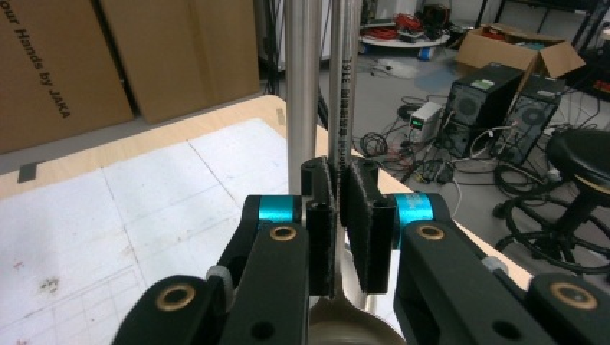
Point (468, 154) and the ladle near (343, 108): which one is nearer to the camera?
ladle near (343, 108)

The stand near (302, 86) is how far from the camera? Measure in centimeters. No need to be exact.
17

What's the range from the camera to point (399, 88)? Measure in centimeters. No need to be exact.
226

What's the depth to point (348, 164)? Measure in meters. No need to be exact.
0.11

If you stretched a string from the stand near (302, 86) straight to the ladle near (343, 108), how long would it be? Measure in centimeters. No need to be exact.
7

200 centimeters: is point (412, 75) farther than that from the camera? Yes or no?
Yes

